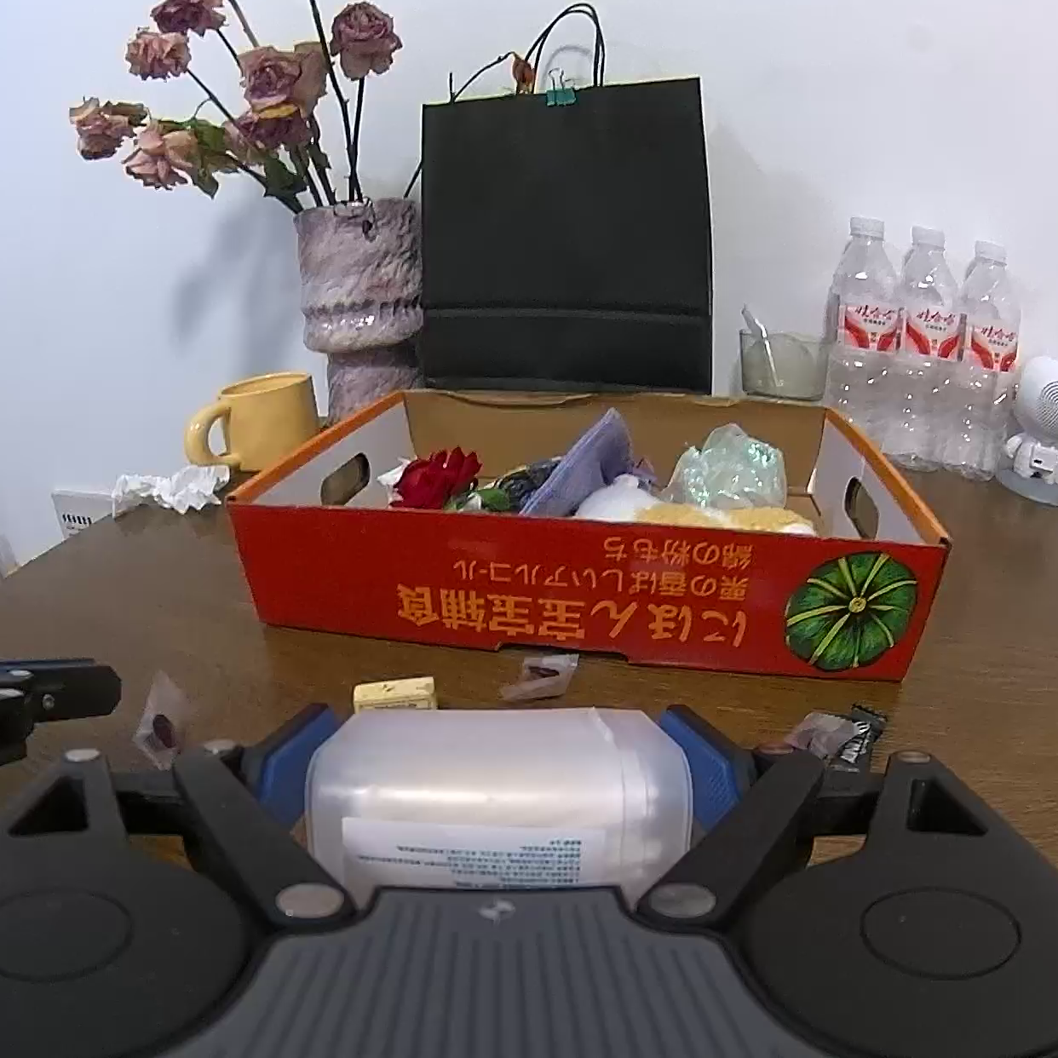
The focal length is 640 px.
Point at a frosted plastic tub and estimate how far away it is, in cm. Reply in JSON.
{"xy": [561, 798], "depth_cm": 9.2}
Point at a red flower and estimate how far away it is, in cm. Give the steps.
Pixel: (428, 483)
Edge pixels: (397, 494), (480, 466)
Size in the image = √((480 − 397)² + (494 − 466)²) = 88 px
Real size ≈ 4.5 cm
Depth = focal length × real size / size in the image = 640 × 4.5 / 88 = 32.7 cm
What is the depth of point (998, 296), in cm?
39.2
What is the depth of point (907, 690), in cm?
23.9
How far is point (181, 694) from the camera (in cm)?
26.9
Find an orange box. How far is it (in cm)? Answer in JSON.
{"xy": [840, 602], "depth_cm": 23.1}
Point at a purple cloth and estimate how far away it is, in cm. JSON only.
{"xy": [599, 456], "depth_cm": 33.2}
